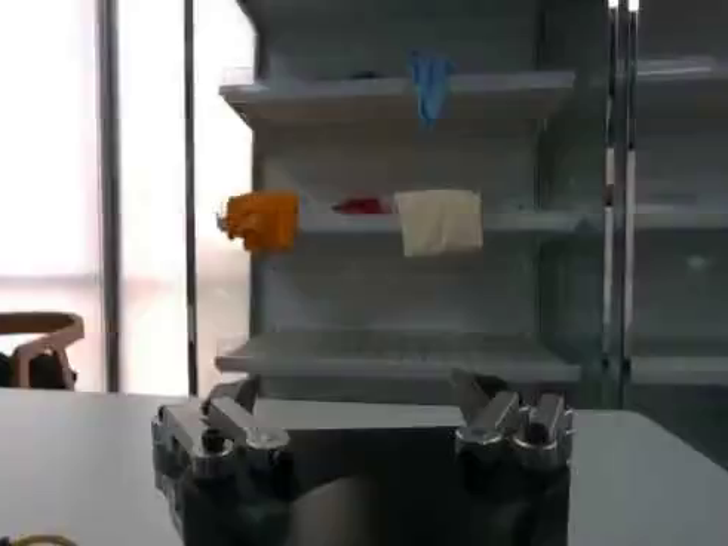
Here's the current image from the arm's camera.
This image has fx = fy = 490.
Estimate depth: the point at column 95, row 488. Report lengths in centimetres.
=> 42.8 cm
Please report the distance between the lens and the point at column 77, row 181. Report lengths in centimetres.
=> 195.2 cm
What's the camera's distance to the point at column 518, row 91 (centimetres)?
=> 121.1 cm
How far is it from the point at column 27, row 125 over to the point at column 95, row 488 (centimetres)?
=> 208.2 cm
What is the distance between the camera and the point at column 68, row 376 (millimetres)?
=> 1695 mm
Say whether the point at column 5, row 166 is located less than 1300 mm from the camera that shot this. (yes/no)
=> No
